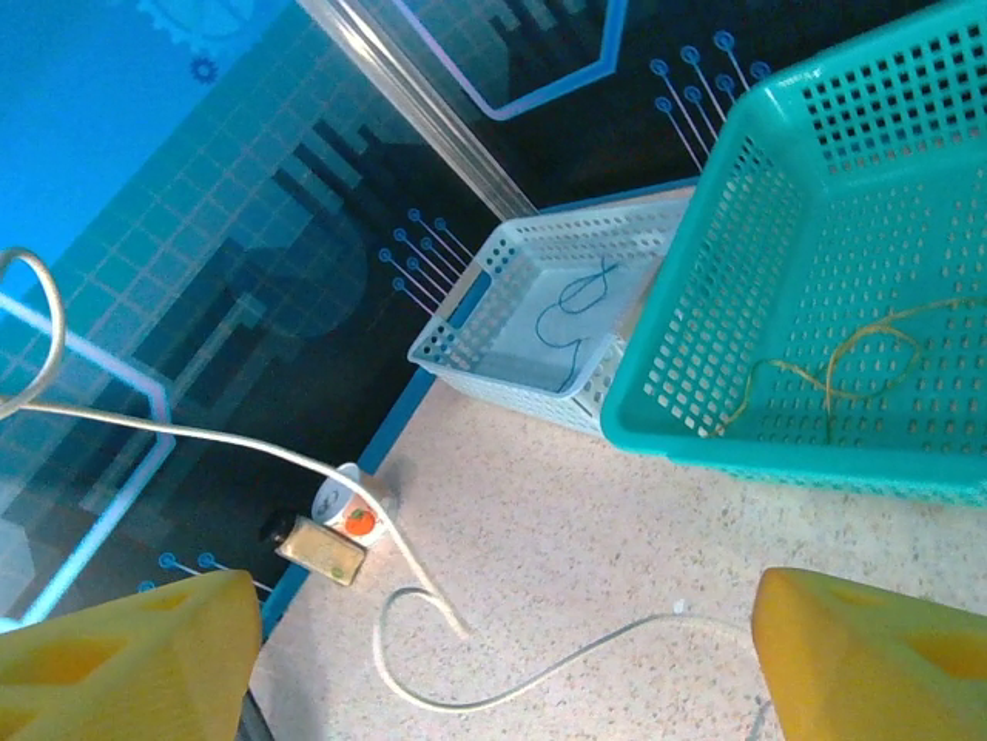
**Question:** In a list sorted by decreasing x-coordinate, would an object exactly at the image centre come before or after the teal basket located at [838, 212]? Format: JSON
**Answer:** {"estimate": "after"}

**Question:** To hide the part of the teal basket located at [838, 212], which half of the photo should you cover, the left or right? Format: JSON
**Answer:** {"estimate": "right"}

